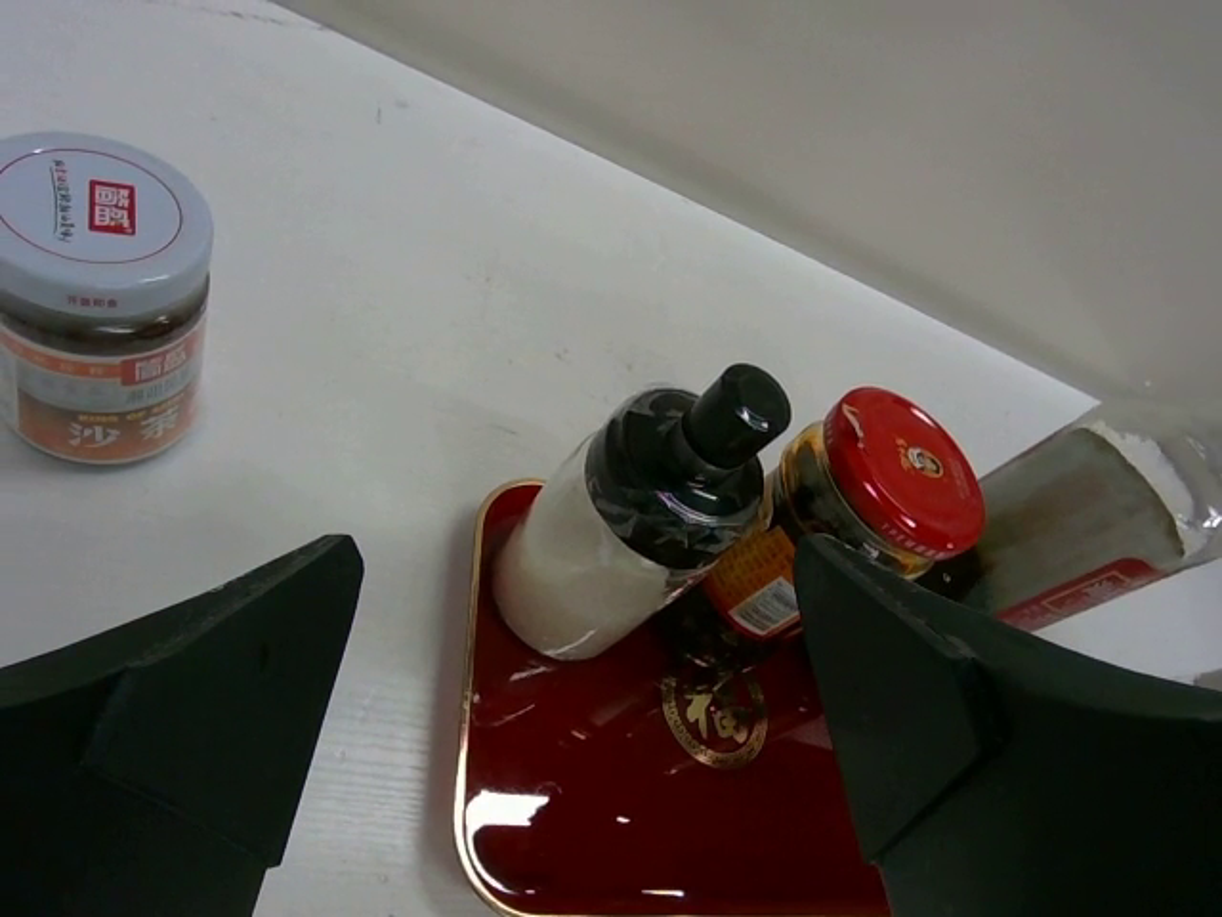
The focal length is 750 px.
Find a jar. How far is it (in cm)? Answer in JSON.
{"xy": [104, 224], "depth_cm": 20.6}
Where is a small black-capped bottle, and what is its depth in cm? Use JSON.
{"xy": [659, 491], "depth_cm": 22.4}
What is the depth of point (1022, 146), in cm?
54.9
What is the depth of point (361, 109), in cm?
43.8
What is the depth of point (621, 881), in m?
0.27
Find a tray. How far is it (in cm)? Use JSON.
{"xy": [631, 788], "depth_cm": 28.9}
